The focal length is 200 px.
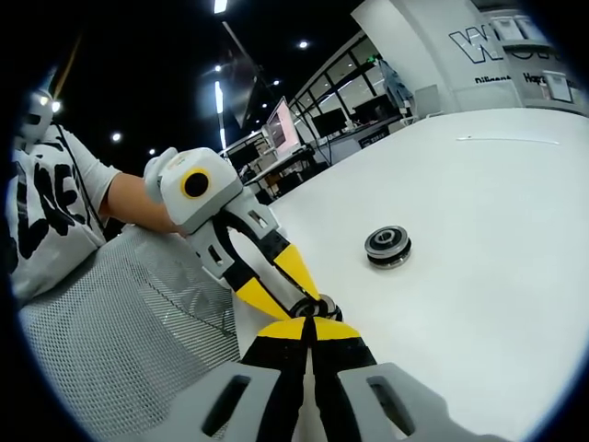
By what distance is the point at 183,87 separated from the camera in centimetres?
173.9

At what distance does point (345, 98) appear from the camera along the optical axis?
2653 mm

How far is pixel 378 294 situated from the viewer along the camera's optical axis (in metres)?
0.141

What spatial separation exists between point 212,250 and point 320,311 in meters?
0.110

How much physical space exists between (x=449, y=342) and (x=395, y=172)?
0.342 metres

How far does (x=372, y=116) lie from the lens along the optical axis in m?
1.805

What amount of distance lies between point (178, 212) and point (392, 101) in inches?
82.53

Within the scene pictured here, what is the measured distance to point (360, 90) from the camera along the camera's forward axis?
7.719 feet

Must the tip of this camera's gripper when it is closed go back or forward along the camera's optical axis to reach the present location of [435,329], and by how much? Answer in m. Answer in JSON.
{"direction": "back", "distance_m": 0.037}

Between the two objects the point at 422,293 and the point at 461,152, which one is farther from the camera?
the point at 461,152

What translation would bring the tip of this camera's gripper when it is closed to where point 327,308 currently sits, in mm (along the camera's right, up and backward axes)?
(14, 2, -8)

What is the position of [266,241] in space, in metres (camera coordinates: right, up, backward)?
(-0.029, -0.012, -0.161)

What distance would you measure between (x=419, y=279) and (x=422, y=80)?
204.6 cm

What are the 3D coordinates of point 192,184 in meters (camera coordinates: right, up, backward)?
(-0.090, 0.035, -0.141)

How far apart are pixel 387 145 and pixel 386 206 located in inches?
17.88

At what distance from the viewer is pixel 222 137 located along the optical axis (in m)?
3.389

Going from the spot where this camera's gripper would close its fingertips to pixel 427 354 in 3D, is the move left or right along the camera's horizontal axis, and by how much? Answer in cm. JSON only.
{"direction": "right", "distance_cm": 6.9}

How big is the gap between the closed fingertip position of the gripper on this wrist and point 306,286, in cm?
2.5

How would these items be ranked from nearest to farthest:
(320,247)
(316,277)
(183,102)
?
(316,277) → (320,247) → (183,102)

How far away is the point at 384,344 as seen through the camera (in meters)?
0.101

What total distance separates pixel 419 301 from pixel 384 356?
0.153 ft

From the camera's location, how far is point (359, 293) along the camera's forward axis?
15.4 centimetres

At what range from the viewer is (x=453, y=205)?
6.83 inches

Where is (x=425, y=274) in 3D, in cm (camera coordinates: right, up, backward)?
(9.8, -3.7, -12.9)

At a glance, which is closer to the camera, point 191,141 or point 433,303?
point 433,303

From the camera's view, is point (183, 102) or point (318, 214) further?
point (183, 102)

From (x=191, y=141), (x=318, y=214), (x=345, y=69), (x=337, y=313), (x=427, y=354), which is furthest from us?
(x=191, y=141)
